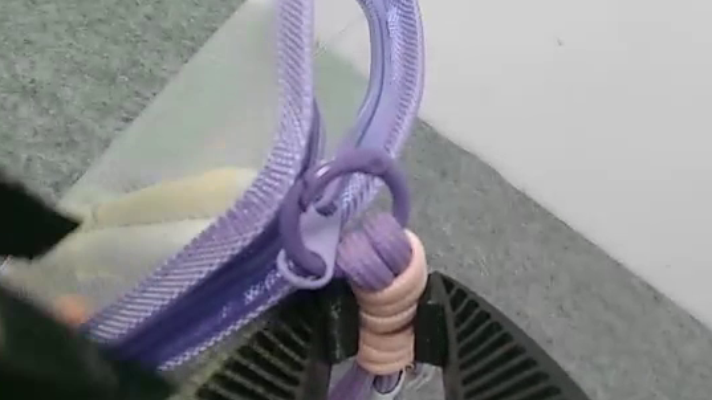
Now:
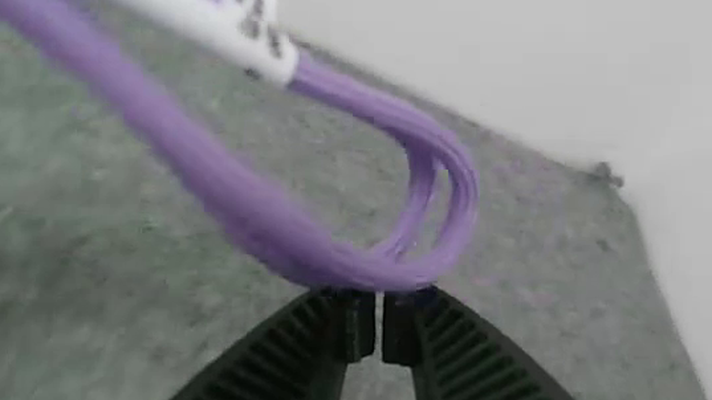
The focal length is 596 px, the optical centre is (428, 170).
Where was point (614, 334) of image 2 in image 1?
out of view
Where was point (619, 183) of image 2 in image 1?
out of view
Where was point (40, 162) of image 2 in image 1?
hidden
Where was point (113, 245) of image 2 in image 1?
hidden
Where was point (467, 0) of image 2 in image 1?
[660, 177]
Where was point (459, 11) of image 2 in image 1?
[651, 185]
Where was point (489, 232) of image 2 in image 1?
[650, 387]
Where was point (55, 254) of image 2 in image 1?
hidden
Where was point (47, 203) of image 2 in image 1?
hidden
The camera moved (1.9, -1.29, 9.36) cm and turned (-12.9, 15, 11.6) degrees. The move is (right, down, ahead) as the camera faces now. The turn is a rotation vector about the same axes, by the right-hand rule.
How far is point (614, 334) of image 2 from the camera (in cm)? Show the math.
Match in image 1: out of view, so can't triangulate
Depth ≈ 46.6 cm
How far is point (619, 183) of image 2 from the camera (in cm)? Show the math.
Match in image 1: out of view, so can't triangulate
Depth ≈ 64.2 cm
